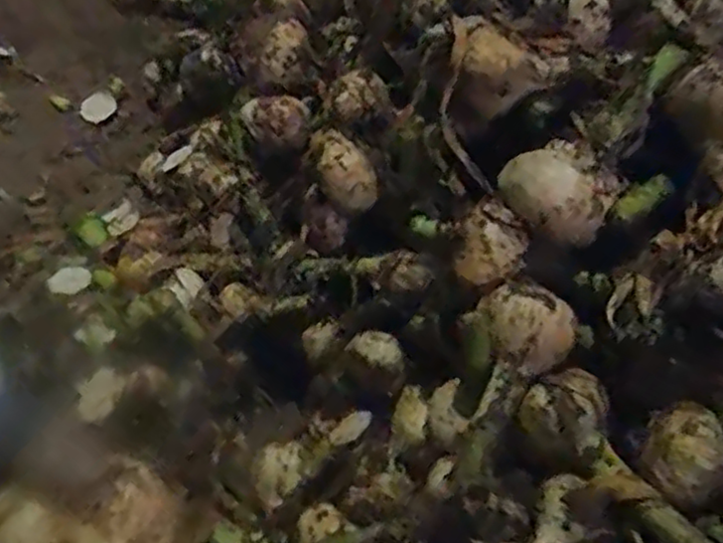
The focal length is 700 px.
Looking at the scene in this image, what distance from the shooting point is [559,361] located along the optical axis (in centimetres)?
36.4

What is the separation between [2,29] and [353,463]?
85.2 centimetres

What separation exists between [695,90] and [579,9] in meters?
0.09

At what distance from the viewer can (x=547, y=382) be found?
364mm

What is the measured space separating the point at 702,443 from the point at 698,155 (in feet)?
0.46

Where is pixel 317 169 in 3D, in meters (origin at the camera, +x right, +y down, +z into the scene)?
(-0.031, -0.070, 0.480)

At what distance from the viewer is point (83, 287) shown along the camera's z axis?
0.58 metres

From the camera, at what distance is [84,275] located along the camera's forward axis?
592 millimetres

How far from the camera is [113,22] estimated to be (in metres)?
0.96

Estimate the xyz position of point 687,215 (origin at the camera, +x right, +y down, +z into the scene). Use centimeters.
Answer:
(16.0, -2.8, 34.8)

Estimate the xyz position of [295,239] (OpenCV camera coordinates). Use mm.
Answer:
(-51, -25, 534)

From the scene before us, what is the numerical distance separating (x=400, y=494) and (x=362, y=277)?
0.476 ft

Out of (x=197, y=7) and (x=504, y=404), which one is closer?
(x=504, y=404)

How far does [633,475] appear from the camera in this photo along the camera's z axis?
345 millimetres

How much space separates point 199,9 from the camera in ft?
2.96

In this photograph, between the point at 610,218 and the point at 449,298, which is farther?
the point at 449,298

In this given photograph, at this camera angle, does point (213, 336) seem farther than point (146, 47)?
No

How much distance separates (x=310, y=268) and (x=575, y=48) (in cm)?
23.1

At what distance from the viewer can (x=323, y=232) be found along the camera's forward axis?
0.52 metres

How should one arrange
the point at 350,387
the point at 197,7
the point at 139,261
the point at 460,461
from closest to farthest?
the point at 460,461, the point at 350,387, the point at 139,261, the point at 197,7

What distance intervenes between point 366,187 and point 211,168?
17.5cm

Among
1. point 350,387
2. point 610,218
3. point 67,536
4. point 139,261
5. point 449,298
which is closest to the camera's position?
point 67,536

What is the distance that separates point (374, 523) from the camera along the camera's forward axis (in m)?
0.43
